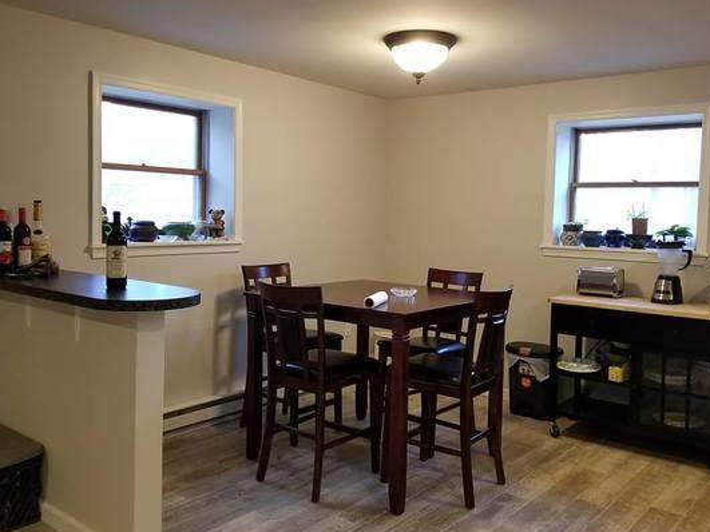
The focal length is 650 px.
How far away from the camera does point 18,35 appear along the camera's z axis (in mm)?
3065

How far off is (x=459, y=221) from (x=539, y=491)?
2.33 meters

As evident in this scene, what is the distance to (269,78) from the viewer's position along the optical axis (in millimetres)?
4277

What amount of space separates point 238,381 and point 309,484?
4.09ft

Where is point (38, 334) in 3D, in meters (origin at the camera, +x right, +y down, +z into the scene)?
(-1.31, 0.28, 2.70)

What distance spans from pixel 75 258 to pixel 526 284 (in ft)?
9.76

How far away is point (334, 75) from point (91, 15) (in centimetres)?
169

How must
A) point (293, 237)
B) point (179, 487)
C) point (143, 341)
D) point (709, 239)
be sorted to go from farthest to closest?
point (293, 237), point (709, 239), point (179, 487), point (143, 341)

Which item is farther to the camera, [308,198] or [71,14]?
[308,198]

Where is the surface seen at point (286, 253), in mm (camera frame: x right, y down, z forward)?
(-478, -90, 4545)

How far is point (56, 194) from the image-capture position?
128 inches

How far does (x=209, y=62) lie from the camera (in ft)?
12.8

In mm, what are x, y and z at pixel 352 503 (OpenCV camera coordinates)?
(-12, 1073, 2968)

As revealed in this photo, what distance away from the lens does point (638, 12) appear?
2876 millimetres

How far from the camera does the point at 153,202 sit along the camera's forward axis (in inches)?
157

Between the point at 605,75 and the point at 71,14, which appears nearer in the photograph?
the point at 71,14

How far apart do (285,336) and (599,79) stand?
2755mm

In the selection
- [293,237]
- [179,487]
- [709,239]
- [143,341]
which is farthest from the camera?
[293,237]

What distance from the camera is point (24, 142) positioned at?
3.12 m

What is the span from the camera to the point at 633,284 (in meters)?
4.18

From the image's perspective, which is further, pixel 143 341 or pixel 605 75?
pixel 605 75

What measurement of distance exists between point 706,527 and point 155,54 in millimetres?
3594

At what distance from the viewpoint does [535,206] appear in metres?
4.57
